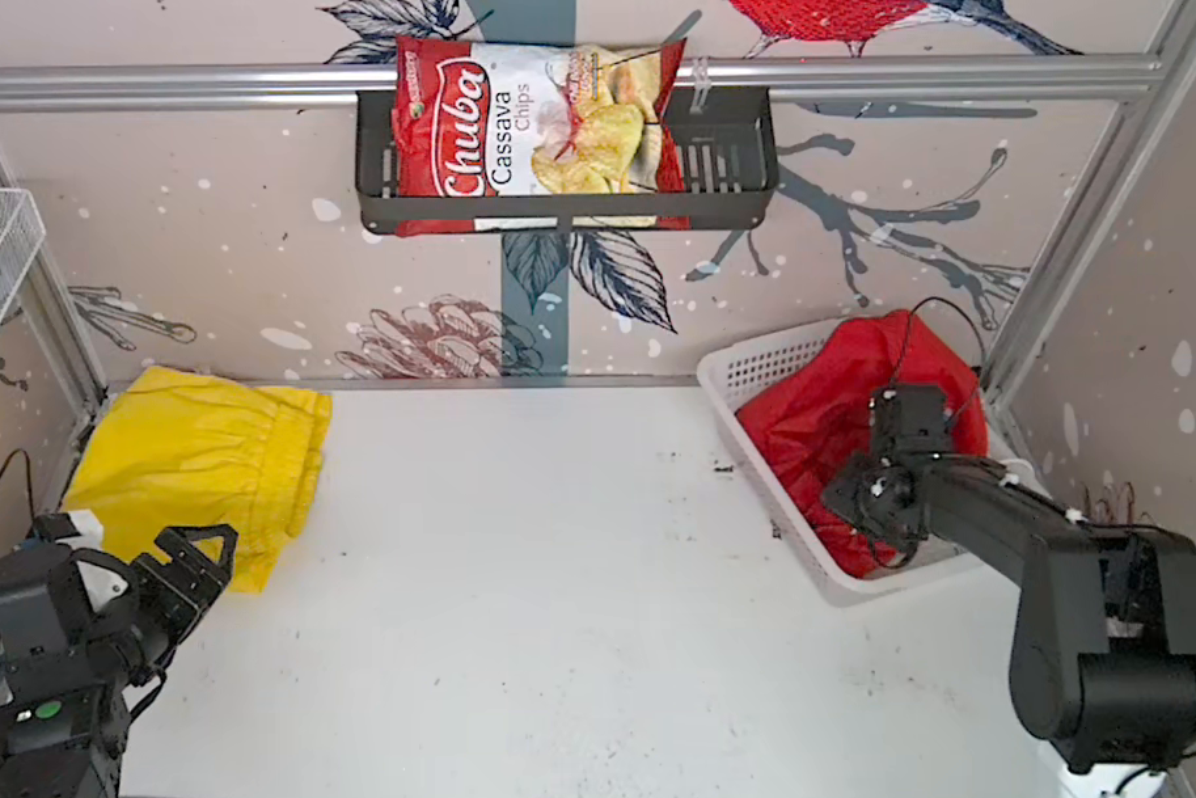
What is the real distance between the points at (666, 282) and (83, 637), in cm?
81.8
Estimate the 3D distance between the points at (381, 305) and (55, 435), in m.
0.461
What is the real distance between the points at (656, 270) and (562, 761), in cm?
60.7
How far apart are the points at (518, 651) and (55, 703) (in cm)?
49.1
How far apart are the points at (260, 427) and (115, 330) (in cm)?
27.0
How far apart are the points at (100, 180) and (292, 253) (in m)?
0.224
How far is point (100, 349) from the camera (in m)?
1.255
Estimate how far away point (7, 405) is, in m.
1.140
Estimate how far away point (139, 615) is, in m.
0.720
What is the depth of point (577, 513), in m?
1.099
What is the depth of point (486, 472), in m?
1.165
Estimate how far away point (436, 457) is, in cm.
116.0
